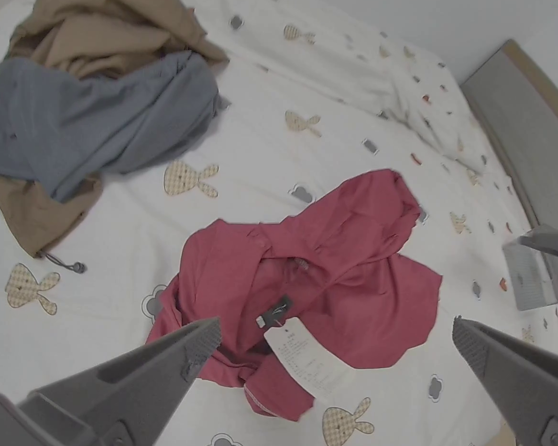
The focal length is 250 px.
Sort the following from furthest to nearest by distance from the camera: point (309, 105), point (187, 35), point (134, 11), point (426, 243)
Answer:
point (309, 105)
point (426, 243)
point (187, 35)
point (134, 11)

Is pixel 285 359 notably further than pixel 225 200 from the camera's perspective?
No

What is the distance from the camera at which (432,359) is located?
349 mm

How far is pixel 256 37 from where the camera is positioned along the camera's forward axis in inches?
20.07

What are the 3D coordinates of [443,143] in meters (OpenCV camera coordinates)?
(0.474, -0.232, 0.595)

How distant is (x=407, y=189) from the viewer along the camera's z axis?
15.69 inches

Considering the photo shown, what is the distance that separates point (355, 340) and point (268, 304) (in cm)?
12.2

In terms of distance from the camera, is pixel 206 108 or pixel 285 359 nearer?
pixel 285 359

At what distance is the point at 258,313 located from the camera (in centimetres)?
25.6

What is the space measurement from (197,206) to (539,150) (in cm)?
127.3

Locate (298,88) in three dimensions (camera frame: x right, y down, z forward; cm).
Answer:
(3.7, -31.6, 53.3)

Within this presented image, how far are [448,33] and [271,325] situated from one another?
136.4 centimetres

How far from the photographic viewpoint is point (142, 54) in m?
0.284

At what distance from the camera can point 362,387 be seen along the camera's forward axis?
0.305m

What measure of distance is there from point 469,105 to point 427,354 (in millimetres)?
1334

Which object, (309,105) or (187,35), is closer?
(187,35)

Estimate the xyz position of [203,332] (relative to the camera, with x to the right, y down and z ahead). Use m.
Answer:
(-0.031, 0.043, 0.095)

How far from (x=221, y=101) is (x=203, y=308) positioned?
374 mm

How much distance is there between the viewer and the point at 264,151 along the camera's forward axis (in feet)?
1.382

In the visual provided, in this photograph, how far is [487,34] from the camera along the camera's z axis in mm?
728

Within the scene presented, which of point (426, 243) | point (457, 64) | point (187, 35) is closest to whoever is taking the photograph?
point (187, 35)

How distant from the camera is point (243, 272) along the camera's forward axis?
0.780ft

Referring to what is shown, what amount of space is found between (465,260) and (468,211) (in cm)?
17.6
